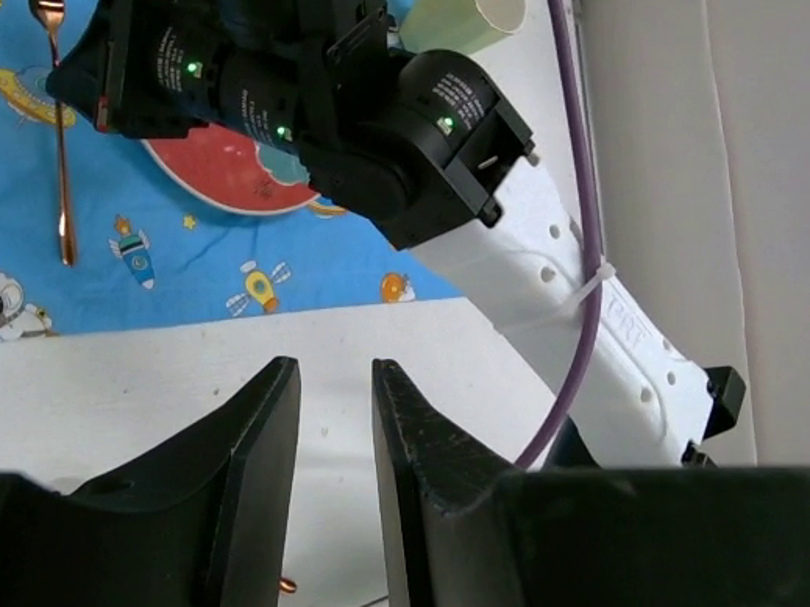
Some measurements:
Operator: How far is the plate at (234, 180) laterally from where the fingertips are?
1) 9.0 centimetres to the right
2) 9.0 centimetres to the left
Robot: 2
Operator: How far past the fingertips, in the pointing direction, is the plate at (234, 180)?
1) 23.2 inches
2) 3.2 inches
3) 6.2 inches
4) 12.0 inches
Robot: 4
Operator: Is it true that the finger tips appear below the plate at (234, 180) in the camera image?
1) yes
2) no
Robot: 1
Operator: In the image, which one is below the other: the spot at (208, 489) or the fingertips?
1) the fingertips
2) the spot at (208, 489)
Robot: 2
